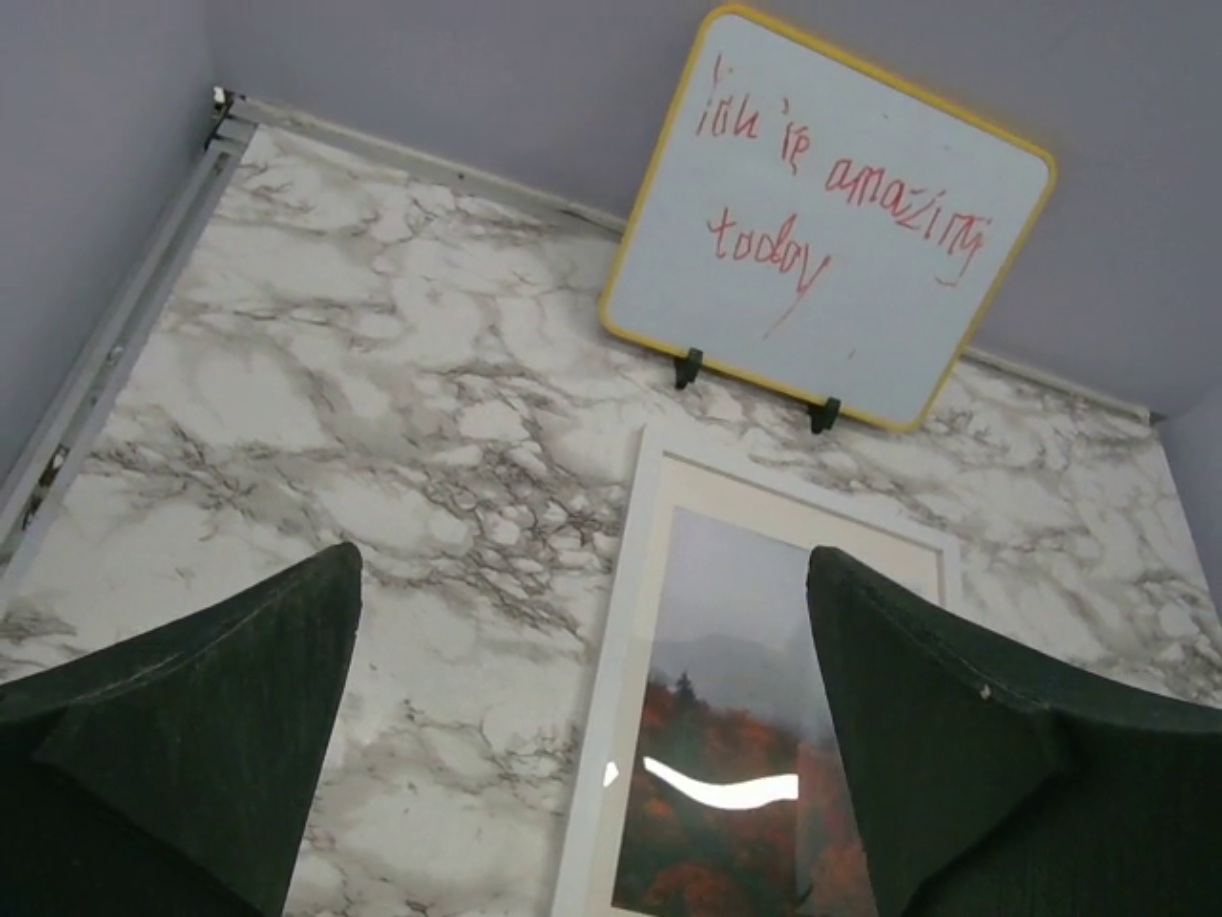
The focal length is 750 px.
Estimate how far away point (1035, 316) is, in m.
0.862
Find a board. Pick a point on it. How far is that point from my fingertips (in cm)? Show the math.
Where the fingertips would meet: pixel (583, 562), depth ≈ 14.9 cm
Board: pixel (829, 224), depth ≈ 66.3 cm
Ahead = object depth - fingertip depth = 66.3 - 14.9 = 51.4 cm
Right of the fingertips ≈ 19.5 cm
Down from the fingertips ≈ -23.5 cm
Total distance = √(ahead² + right² + down²) = √(51.4² + 19.5² + (-23.5)²) = 59.8 cm
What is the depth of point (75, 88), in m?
0.483
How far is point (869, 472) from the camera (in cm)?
75.1
